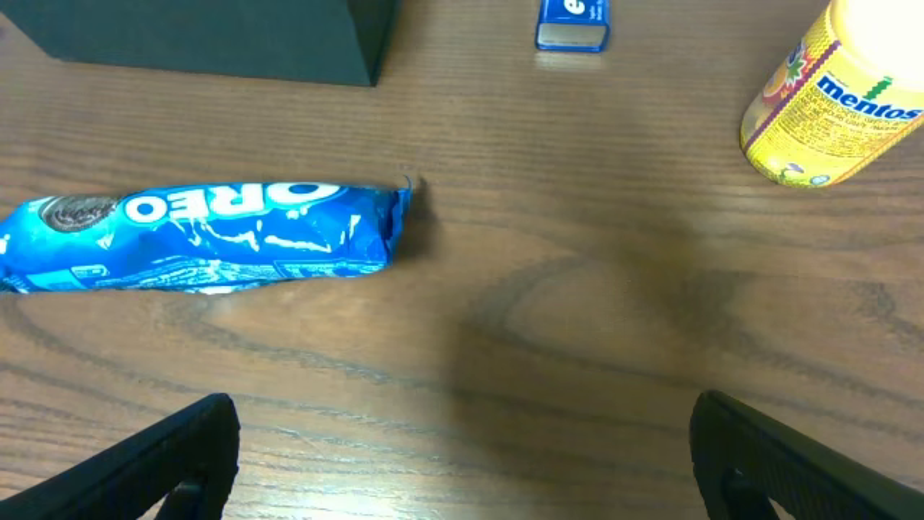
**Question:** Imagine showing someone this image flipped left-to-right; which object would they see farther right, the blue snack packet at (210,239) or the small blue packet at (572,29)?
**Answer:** The blue snack packet

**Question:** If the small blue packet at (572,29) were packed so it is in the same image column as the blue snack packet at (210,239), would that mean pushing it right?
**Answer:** No

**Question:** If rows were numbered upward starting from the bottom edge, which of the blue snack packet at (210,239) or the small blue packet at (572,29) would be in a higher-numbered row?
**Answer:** The small blue packet

